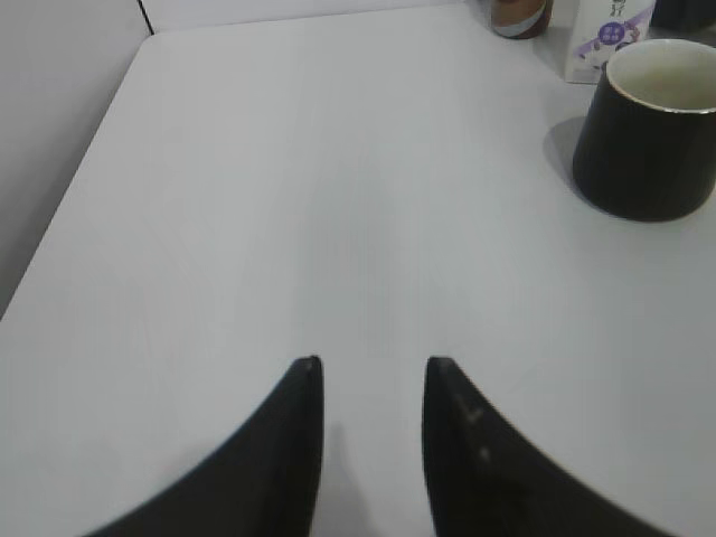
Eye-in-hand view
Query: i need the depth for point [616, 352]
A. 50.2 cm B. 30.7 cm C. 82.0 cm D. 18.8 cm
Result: B.
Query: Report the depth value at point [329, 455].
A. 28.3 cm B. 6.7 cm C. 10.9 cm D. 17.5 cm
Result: A.
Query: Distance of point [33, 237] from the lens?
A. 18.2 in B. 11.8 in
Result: A.
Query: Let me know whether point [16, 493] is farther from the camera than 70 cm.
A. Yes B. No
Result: B.
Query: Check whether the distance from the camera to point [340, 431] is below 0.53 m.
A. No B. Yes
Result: B.
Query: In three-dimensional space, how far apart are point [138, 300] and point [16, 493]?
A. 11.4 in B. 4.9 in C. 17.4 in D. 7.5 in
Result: B.
